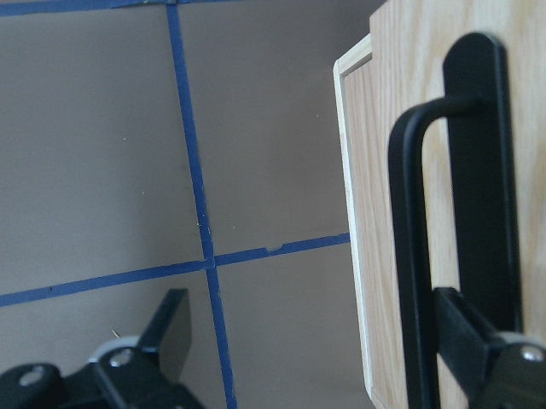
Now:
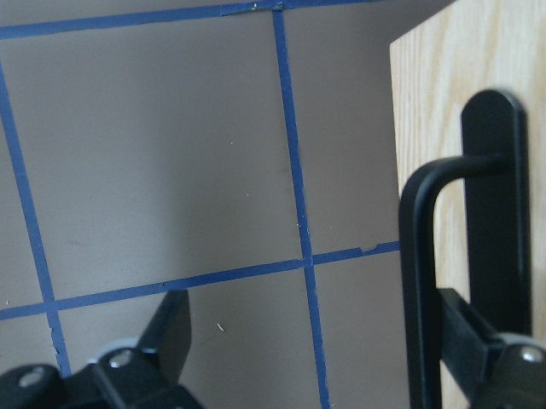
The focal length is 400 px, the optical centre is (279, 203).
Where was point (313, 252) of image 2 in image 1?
[215, 253]
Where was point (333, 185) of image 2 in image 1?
[234, 183]
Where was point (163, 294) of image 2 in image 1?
[51, 299]
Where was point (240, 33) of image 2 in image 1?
[132, 26]
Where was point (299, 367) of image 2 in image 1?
[203, 375]
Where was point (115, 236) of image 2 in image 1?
out of view
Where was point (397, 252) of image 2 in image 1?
[303, 252]
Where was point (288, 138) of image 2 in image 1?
[186, 134]
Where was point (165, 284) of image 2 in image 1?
[54, 288]
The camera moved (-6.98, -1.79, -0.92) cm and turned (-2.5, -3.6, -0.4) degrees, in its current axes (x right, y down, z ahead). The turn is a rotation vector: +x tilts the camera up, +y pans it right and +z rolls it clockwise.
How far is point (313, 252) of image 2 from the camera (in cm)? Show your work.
Same point in image 1: (215, 253)
Lens distortion: small
Corrected for the turn = (215, 253) rotated by (2.5, 3.6, 0.4) degrees = (241, 235)
Parallax in x = 241 - 313 = -72 px
Pixels from centre = 241 - 279 = -38 px
Depth = (focal length * move right - pixels from centre * move ahead) / parallax = (400 * (-6.98) - (-38) * (-0.92)) / (-72) = (-2792 - 34.96) / (-72) = -2826.96 / (-72) = 39.3 cm
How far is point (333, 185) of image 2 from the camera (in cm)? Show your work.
Same point in image 1: (234, 183)
Lens distortion: small
Corrected for the turn = (234, 183) rotated by (2.5, 3.6, 0.4) degrees = (259, 165)
Parallax in x = 259 - 333 = -74 px
Pixels from centre = 259 - 279 = -20 px
Depth = (focal length * move right - pixels from centre * move ahead) / parallax = (400 * (-6.98) - (-20) * (-0.92)) / (-74) = (-2792 - 18.4) / (-74) = -2810.4 / (-74) = 38.0 cm
